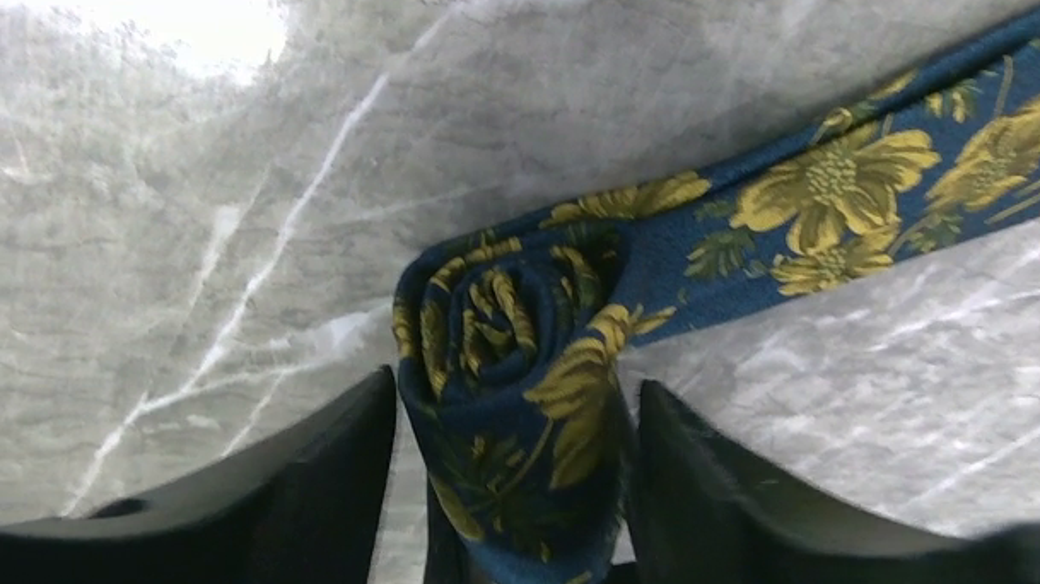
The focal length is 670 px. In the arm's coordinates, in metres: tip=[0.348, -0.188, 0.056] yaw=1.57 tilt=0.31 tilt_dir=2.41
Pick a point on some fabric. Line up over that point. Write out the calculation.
Fabric: pixel (518, 313)
Spot straight below the gripper: (517, 389)
Offset right in the picture ≈ 0.001 m
Offset up in the picture ≈ 0.019 m
Picture right, in the arm's axes = (cos(yaw), sin(yaw)) = (cos(1.57), sin(1.57)) = (0.001, 1.000)
Picture up, in the arm's axes = (-sin(yaw), cos(yaw)) = (-1.000, 0.001)
Move = offset right × picture right + offset up × picture up = 0.001 × (0.001, 1.000) + 0.019 × (-1.000, 0.001) = (-0.019, 0.001) m
New position = tip + move = (0.348, -0.188) + (-0.019, 0.001) = (0.329, -0.187) m
Length of the move = √((-0.019)² + 0.001²) = 0.019 m
Lined up to begin with (within 0.02 m)? 0.019 < 0.02, so yes
